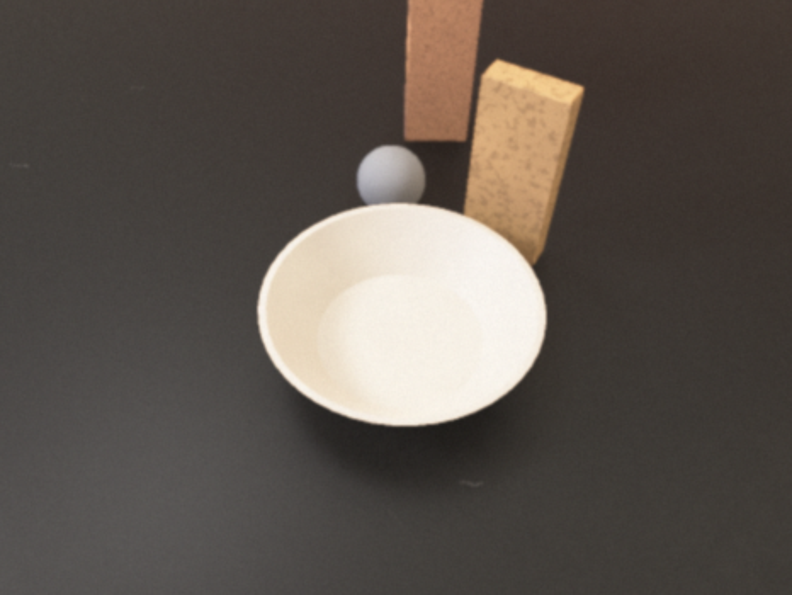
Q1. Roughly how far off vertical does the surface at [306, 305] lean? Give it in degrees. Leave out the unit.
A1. 39

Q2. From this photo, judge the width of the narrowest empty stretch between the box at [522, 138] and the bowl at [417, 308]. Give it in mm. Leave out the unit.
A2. 17

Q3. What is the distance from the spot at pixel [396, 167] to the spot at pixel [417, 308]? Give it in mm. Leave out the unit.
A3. 84

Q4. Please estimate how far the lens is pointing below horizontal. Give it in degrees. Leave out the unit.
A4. 49

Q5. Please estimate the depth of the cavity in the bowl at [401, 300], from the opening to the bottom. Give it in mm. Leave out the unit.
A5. 28

